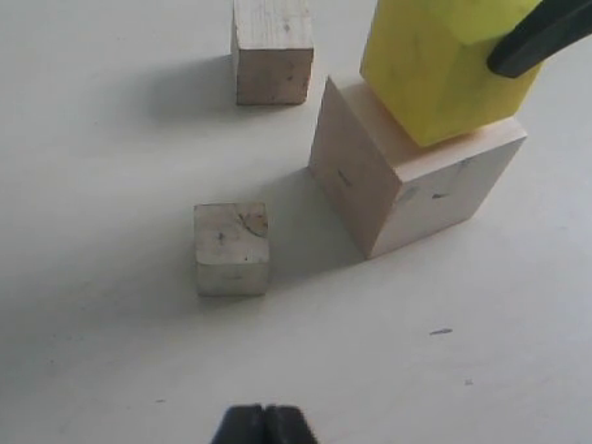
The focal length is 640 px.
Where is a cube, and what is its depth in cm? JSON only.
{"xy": [397, 192], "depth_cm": 32.8}
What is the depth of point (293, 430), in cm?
10.5
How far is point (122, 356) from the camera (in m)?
0.352
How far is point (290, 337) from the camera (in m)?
0.364
